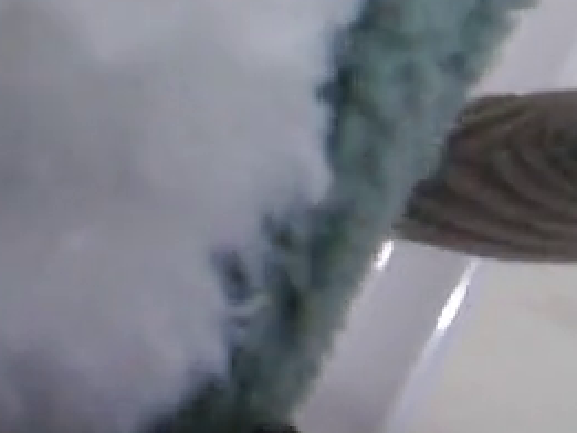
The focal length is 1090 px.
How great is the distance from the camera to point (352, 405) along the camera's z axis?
0.237m

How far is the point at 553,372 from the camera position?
0.822ft

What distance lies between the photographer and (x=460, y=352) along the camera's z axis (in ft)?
0.803

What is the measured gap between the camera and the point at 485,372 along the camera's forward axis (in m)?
0.247

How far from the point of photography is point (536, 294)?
248 mm

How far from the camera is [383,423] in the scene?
0.238 m
